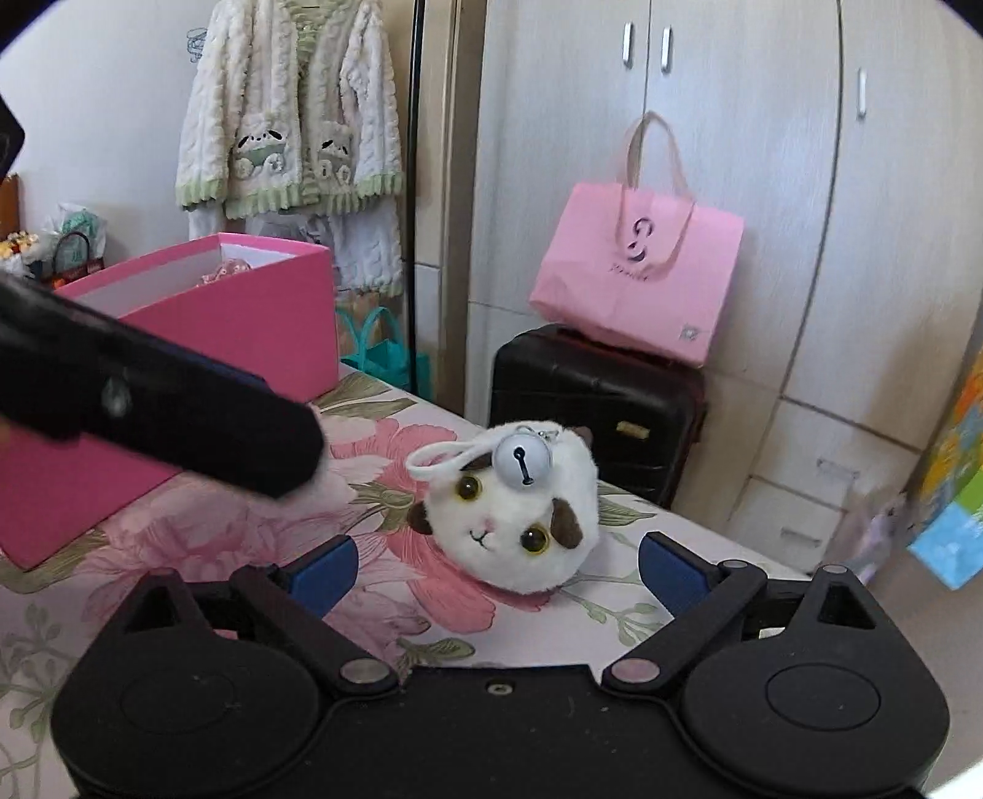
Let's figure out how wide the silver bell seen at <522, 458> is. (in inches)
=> 0.8 inches.
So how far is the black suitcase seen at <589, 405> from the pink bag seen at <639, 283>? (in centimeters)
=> 21.0 centimeters.
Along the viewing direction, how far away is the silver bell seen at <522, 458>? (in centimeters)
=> 15.6 centimeters.
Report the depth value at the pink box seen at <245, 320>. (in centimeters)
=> 24.6 centimeters.
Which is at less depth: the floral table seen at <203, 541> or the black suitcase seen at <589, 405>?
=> The floral table.
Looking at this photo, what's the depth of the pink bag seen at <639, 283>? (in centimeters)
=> 66.8 centimeters.
